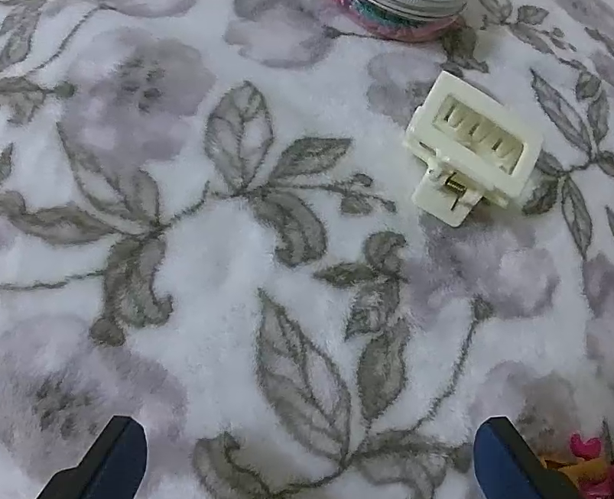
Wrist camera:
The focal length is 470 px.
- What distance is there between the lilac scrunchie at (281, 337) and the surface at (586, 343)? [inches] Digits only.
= Lilac scrunchie not found
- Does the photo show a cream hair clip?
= Yes
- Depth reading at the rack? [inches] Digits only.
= Rack not visible
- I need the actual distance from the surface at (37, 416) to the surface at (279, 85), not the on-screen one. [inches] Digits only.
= 6
